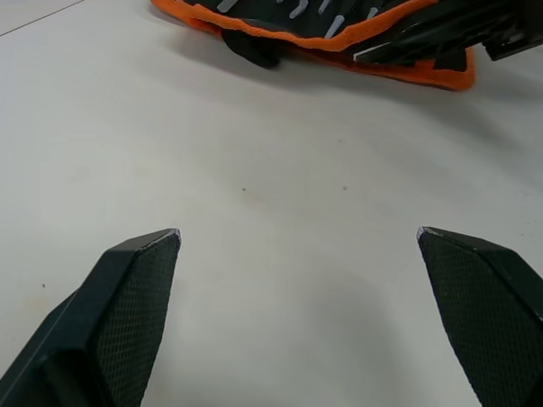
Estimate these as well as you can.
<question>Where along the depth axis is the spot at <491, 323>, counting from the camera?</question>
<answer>approximately 2.8 inches</answer>
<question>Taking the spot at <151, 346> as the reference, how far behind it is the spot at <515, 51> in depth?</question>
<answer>approximately 4.2 inches</answer>
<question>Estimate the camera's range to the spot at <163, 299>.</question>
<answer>approximately 3.5 inches</answer>
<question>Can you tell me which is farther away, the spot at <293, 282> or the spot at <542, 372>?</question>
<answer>the spot at <293, 282></answer>
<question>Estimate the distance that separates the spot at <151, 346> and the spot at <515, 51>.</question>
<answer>approximately 8.6 inches</answer>
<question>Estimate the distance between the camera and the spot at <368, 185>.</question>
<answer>approximately 6.4 inches</answer>
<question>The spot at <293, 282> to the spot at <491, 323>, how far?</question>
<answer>approximately 2.8 inches</answer>
